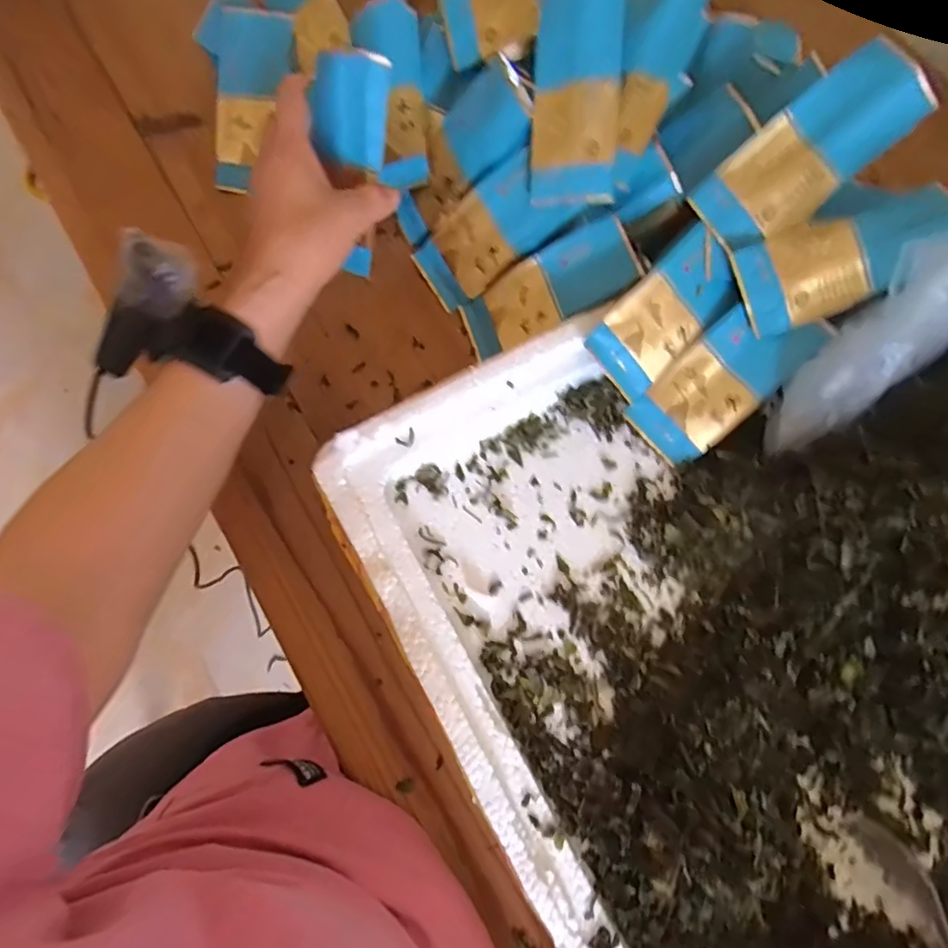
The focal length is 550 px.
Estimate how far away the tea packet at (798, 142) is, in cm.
34.0
